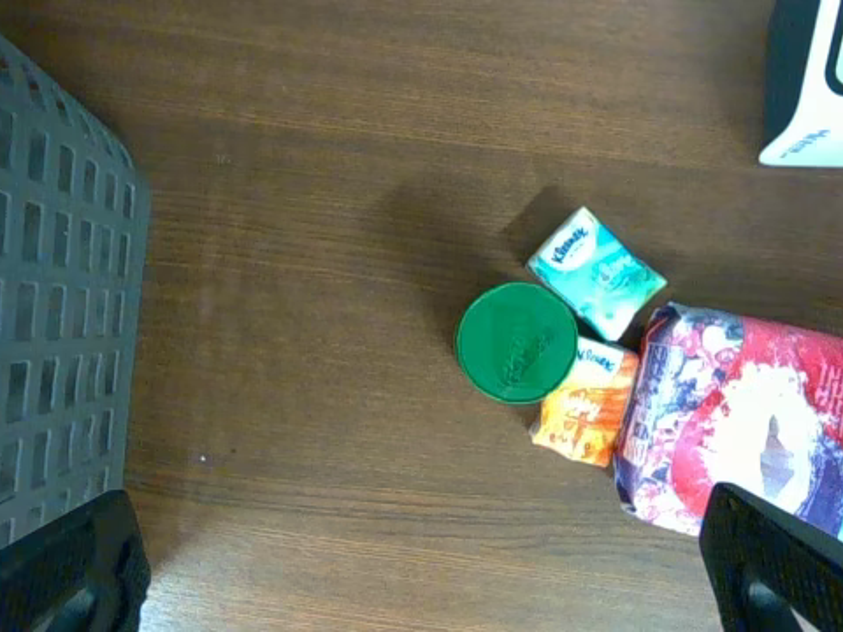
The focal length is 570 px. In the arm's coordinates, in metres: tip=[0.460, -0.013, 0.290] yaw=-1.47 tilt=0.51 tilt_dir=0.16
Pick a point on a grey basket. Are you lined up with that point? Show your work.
Grey basket: at (7, 193)
Spot straight below the gripper: (436, 387)
Gap right in the image ≈ -0.184 m
Gap up in the image ≈ 0.092 m
Image right, in the arm's axes = (cos(yaw), sin(yaw)) = (cos(-1.47), sin(-1.47)) = (0.101, -0.995)
Image up, in the arm's axes = (-sin(yaw), cos(yaw)) = (0.995, 0.101)
Move = gap right × image right + gap up × image up = -0.184 × (0.101, -0.995) + 0.092 × (0.995, 0.101) = (0.073, 0.192) m
Goal = tip + move = (0.460, -0.013) + (0.073, 0.192) = (0.533, 0.179) m
Distance to move = √(0.073² + 0.192²) = 0.205 m
Lined up (within 0.02 m)? 0.205 ≥ 0.02, so no
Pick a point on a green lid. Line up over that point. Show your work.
Green lid: at (518, 336)
Spot straight below the gripper: (436, 387)
Gap right in the image ≈ 0.045 m
Gap up in the image ≈ 0.035 m
Image right, in the arm's axes = (cos(yaw), sin(yaw)) = (cos(-1.47), sin(-1.47)) = (0.101, -0.995)
Image up, in the arm's axes = (-sin(yaw), cos(yaw)) = (0.995, 0.101)
Move = gap right × image right + gap up × image up = 0.045 × (0.101, -0.995) + 0.035 × (0.995, 0.101) = (0.039, -0.041) m
Goal = tip + move = (0.460, -0.013) + (0.039, -0.041) = (0.499, -0.054) m
Distance to move = √(0.039² + (-0.041)²) = 0.057 m
Lined up before the move (within 0.02 m)? 0.057 ≥ 0.02, so no
